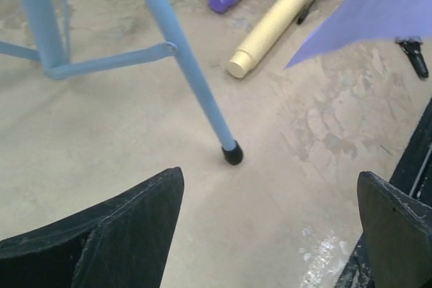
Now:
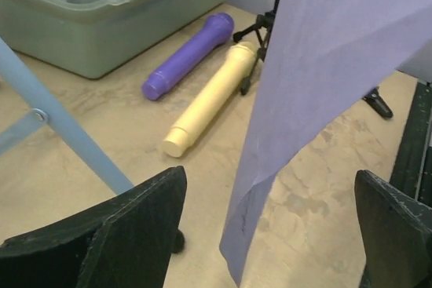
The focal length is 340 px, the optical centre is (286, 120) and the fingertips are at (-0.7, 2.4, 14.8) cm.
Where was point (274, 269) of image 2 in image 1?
[308, 194]
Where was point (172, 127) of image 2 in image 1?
[237, 49]
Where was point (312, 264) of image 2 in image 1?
[337, 195]
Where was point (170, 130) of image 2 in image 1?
[235, 52]
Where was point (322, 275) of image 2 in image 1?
[343, 206]
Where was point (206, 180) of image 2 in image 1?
[260, 105]
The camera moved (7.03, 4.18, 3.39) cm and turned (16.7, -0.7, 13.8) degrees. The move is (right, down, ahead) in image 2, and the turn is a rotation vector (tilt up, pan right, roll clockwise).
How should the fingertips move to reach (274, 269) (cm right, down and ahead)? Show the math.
Match in image 1: (308, 194)
Lens distortion: small
With the camera's turn undone = (308, 194) rotated by (-16.7, 0.7, -13.8) degrees = (347, 298)
Disparity in x = 347 - 274 = 73 px
Pixels from centre = 347 - 286 = 61 px
Depth = (focal length * move right - pixels from centre * move ahead) / disparity = (340 * 7.03 - 61 * 3.39) / 73 = (2390.2 - 206.79) / 73 = 2183.41 / 73 = 29.9 cm
Right of the camera = (x - centre x) * depth / focal length = (274 - 286) * 29.9 / 340 = -1.1 cm
Down from the camera = (y - centre y) * depth / focal length = (269 - 120) * 29.9 / 340 = 13.1 cm
Offset = (right, down, depth) - fingertips = (-1.1, 13.1, 29.9) - (-0.7, 2.4, 14.8) = (-0.4, 10.7, 15.1) cm
If I closed now, would that point be between the fingertips? no
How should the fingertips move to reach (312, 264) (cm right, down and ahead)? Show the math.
Match in image 1: (337, 195)
Lens distortion: small
With the camera's turn undone = (337, 195) rotated by (-16.7, 0.7, -13.8) degrees = (378, 291)
Disparity in x = 378 - 312 = 66 px
Pixels from centre = 378 - 286 = 92 px
Depth = (focal length * move right - pixels from centre * move ahead) / disparity = (340 * 7.03 - 92 * 3.39) / 66 = (2390.2 - 311.88) / 66 = 2078.32 / 66 = 31.5 cm
Right of the camera = (x - centre x) * depth / focal length = (312 - 286) * 31.5 / 340 = 2.4 cm
Down from the camera = (y - centre y) * depth / focal length = (264 - 120) * 31.5 / 340 = 13.3 cm
Offset = (right, down, depth) - fingertips = (2.4, 13.3, 31.5) - (-0.7, 2.4, 14.8) = (3.1, 10.9, 16.7) cm
If I closed now, would that point be between the fingertips? no
